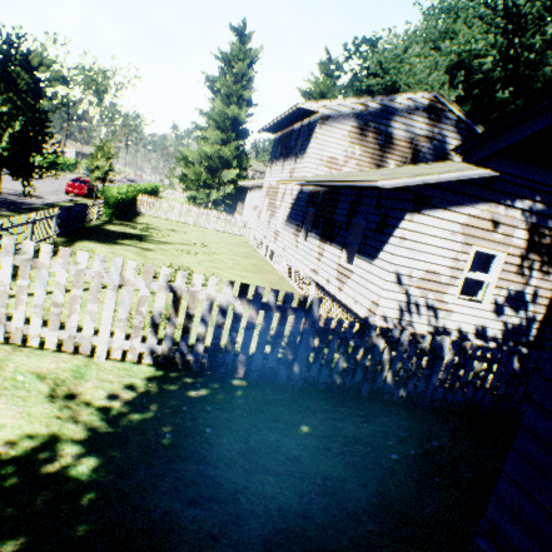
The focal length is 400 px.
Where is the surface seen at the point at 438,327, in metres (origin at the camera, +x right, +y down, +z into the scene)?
(4.41, 1.40, 11.36)

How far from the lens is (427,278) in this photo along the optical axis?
10.9 m

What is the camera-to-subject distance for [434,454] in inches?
281

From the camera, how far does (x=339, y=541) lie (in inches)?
183

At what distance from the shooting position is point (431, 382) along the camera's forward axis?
8.79 meters

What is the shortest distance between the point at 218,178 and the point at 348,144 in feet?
96.6

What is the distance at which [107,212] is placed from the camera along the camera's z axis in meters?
24.5

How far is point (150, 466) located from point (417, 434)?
16.4 feet

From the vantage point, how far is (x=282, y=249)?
20.9m

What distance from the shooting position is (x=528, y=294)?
11.7 metres

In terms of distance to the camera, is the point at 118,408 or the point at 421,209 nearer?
the point at 118,408

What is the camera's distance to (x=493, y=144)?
12.8 ft

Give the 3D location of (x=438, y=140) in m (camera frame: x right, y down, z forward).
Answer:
(8.10, -6.80, 20.75)

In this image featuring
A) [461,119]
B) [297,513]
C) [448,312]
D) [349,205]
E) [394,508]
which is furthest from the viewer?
[461,119]

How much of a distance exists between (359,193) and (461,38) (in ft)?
95.6

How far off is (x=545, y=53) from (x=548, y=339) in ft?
66.0

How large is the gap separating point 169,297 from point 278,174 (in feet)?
50.4

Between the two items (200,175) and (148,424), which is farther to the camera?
(200,175)

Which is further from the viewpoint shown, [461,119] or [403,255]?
[461,119]

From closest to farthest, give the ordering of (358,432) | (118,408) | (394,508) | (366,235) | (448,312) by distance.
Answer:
(394,508), (118,408), (358,432), (448,312), (366,235)

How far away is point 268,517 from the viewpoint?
4686mm

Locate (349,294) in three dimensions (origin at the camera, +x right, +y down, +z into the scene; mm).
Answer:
(2228, 570, 12523)

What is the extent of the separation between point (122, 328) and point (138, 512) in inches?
139
